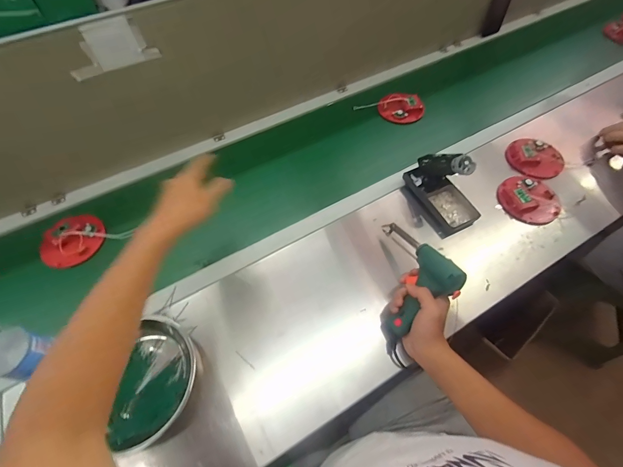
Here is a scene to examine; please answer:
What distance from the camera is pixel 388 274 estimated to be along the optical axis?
2.194ft

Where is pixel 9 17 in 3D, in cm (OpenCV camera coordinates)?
(-181.8, -130.0, 182.7)

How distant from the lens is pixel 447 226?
2.008 ft

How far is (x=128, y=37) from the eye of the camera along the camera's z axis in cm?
54.5

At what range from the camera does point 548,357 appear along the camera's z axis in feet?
3.720

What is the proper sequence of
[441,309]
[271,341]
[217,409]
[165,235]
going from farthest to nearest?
[271,341] → [217,409] → [441,309] → [165,235]

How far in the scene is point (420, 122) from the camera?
113.9 centimetres

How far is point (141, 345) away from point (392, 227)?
1.614 ft

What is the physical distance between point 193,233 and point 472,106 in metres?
1.053

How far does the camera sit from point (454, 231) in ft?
2.032

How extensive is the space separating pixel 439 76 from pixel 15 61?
118.7 centimetres

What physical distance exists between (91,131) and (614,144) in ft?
4.500

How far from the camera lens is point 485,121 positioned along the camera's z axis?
42.57 inches

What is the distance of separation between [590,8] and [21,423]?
4.182ft

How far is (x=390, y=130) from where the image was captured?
83.0 centimetres

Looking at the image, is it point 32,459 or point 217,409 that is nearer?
point 32,459

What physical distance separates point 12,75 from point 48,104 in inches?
3.38

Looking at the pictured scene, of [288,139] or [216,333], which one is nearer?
[216,333]

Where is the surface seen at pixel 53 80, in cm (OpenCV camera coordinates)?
(-67.0, -39.8, 78.9)

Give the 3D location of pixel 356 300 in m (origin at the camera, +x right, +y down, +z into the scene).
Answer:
(0.102, 0.152, 0.697)

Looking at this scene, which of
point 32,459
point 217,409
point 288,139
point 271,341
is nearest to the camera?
point 32,459

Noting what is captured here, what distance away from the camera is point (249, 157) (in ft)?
3.305
